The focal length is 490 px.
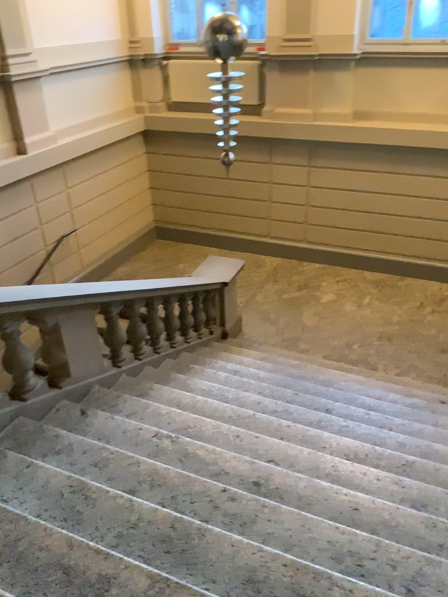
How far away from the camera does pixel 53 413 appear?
313 cm

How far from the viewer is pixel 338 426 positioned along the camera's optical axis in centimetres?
361

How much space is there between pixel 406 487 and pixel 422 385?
7.40 ft

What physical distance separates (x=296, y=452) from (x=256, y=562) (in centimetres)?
112

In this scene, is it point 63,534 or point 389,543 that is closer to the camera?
point 63,534

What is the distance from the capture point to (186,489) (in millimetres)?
2482

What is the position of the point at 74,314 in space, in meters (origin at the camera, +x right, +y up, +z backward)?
(-1.01, -0.16, -3.38)

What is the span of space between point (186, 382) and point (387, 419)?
1.63 metres

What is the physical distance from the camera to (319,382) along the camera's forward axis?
465 cm

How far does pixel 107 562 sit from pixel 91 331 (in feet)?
6.48

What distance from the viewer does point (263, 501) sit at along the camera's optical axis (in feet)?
8.05

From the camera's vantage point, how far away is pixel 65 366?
134 inches

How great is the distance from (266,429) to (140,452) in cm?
96

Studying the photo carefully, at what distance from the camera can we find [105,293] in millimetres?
3498

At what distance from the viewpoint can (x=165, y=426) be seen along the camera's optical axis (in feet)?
10.5

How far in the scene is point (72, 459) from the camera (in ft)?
8.63

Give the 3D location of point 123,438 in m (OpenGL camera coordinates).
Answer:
(-0.60, -0.88, -2.96)

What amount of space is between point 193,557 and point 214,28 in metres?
4.36

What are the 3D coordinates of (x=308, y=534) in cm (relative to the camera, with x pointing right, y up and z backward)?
(39, -111, -226)
